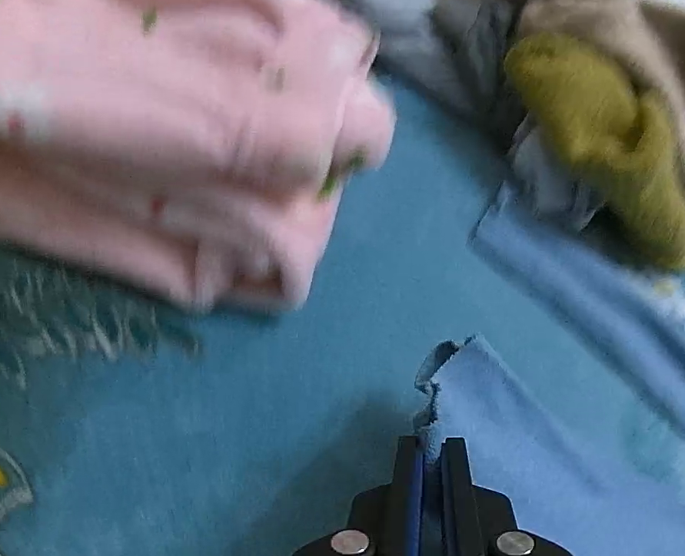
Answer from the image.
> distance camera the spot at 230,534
roughly 14.5 centimetres
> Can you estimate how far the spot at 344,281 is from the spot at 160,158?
roughly 12.0 centimetres
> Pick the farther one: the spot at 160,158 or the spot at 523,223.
the spot at 523,223
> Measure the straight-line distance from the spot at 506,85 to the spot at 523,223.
roughly 15.9 centimetres
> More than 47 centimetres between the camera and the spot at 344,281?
no
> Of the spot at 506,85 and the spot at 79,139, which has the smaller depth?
the spot at 79,139
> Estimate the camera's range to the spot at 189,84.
roughly 17.5 centimetres
